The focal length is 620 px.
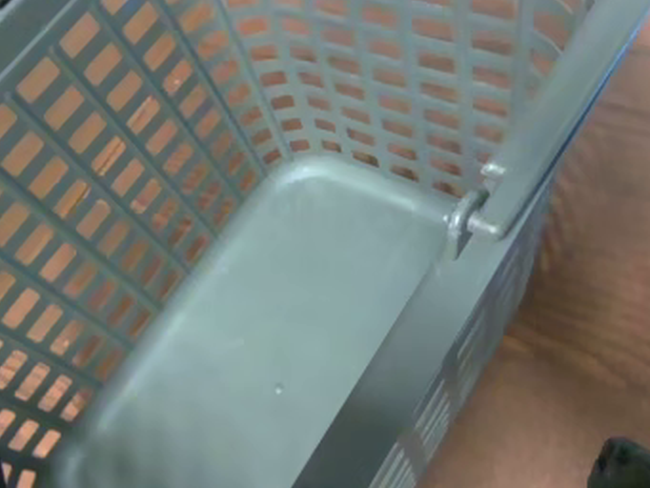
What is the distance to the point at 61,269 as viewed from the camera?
1.296 ft

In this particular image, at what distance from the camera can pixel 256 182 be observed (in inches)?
20.20

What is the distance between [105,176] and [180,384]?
0.555 feet

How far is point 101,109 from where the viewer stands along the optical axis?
371 millimetres

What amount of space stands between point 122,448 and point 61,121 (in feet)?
0.797

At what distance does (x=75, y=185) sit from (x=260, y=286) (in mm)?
162

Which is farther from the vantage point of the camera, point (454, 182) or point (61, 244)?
point (454, 182)

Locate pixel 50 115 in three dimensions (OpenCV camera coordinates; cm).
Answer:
(-15.9, -7.4, 35.0)

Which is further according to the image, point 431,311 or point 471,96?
point 471,96

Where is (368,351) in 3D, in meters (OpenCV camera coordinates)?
(0.030, 0.076, 0.439)

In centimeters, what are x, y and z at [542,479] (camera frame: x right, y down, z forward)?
(13.6, 14.8, 39.3)

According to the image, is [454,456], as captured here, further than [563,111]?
Yes

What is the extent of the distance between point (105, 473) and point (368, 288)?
0.236 meters

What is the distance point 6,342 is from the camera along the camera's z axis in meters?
0.379

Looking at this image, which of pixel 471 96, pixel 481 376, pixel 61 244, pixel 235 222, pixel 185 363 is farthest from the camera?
pixel 235 222

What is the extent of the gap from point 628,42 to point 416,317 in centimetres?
10.1

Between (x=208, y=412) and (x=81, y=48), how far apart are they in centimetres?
26.1

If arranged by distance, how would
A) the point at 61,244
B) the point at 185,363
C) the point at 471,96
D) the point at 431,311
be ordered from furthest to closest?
the point at 185,363, the point at 61,244, the point at 471,96, the point at 431,311

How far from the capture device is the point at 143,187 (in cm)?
41.8

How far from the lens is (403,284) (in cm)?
45.6

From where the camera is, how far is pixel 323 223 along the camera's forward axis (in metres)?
0.498

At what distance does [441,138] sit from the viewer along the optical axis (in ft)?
1.343

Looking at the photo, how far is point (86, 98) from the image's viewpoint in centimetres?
36.2
